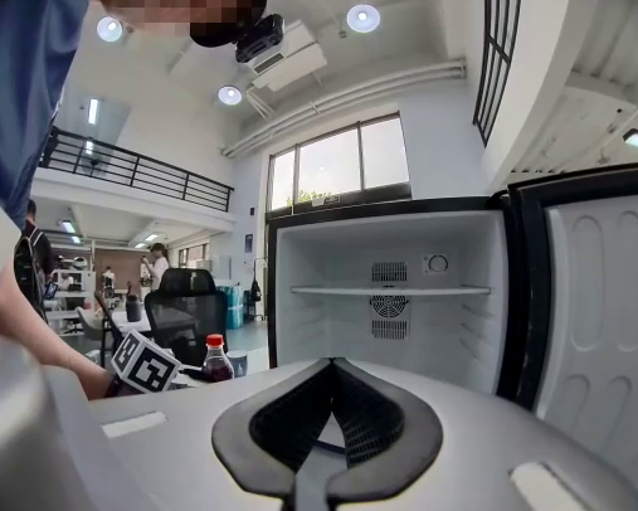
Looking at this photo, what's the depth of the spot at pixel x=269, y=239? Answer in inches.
About 14.4 inches
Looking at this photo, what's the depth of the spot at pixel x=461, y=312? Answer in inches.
About 14.0 inches
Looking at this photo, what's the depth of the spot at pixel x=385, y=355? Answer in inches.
About 17.1 inches
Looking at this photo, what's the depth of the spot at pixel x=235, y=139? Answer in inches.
About 194.1 inches
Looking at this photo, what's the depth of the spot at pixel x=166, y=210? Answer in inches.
About 142.9 inches
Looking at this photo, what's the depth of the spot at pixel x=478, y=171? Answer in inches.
About 87.9 inches
